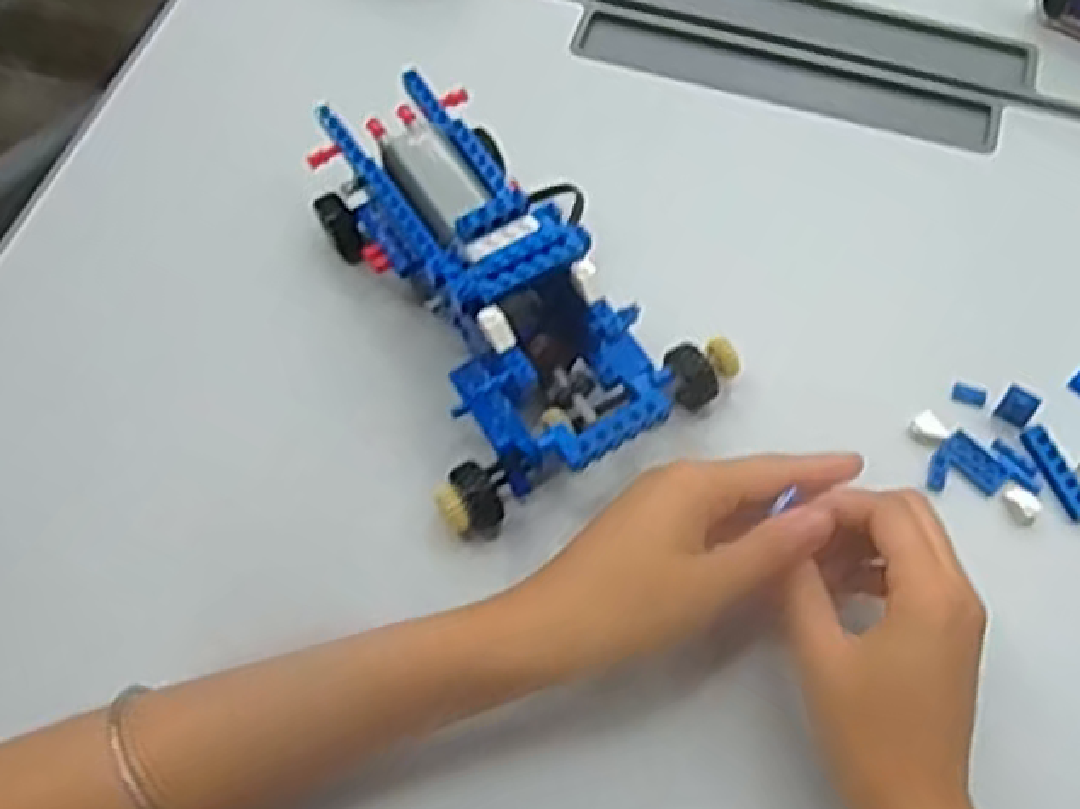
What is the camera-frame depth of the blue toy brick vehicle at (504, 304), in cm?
49.8
